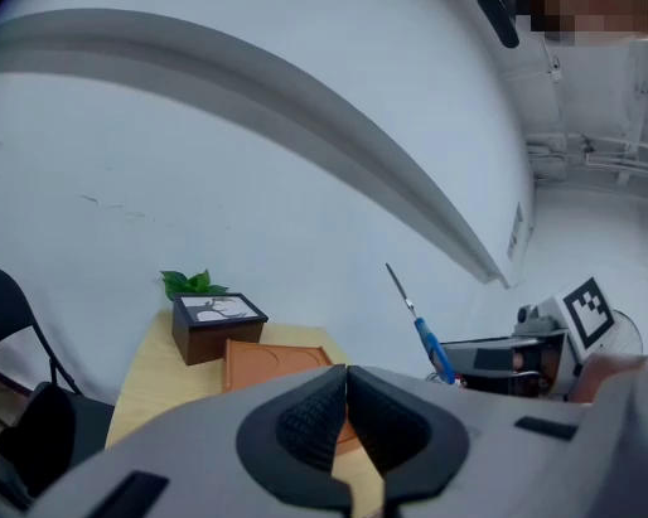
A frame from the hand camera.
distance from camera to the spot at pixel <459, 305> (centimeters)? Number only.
134.4

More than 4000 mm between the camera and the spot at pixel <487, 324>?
No.

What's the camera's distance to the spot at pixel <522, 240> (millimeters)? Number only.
1593

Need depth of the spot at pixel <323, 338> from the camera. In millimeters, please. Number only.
716

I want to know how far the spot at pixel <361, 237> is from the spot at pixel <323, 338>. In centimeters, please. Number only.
44.0

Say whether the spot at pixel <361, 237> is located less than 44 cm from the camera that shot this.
No.

